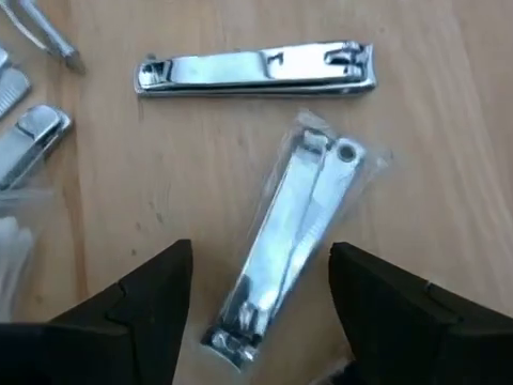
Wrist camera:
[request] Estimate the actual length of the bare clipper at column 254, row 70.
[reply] 3.0 inches end to end.
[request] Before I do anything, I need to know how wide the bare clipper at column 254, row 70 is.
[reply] Just about 0.5 inches.
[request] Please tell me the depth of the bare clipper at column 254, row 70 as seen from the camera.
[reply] Approximately 4.4 inches.
